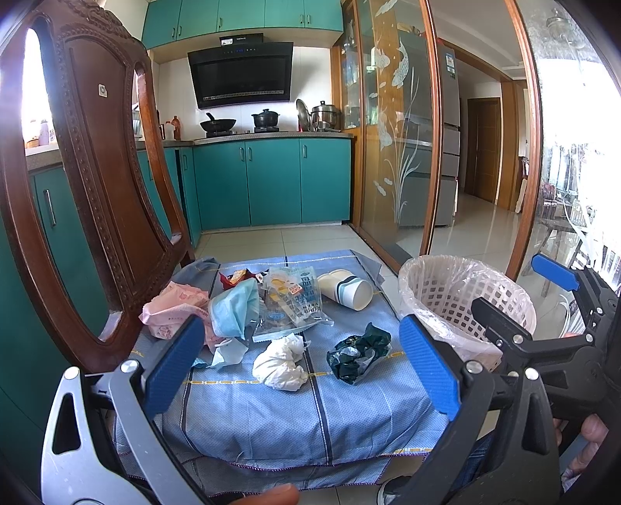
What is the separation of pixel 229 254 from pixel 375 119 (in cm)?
135.3

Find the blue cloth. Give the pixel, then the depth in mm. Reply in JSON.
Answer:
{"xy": [272, 412], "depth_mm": 225}

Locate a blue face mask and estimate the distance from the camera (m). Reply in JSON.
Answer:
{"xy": [235, 311], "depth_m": 0.294}

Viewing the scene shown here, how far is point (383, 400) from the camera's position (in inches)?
8.88

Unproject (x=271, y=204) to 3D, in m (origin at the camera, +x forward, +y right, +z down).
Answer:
(1.903, -0.240, -0.363)

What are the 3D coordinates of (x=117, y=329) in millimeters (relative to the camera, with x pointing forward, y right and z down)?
(215, -226, 99)

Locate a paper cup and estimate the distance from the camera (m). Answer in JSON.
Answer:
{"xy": [346, 288], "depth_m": 0.378}

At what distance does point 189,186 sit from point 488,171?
4717 millimetres

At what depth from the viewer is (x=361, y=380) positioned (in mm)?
258

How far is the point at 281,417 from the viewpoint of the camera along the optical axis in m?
0.219

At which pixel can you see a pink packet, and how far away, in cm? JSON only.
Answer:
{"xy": [175, 311], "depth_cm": 27.8}

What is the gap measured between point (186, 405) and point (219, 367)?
77mm

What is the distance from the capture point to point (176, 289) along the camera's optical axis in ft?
1.005

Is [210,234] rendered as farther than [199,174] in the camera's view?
Yes

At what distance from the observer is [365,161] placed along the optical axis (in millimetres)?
1629

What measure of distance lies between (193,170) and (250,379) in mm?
1758

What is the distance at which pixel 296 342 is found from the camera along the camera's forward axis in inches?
11.03

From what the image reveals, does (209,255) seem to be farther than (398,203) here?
Yes

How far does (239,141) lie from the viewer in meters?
1.654

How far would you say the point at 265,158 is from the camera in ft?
5.705
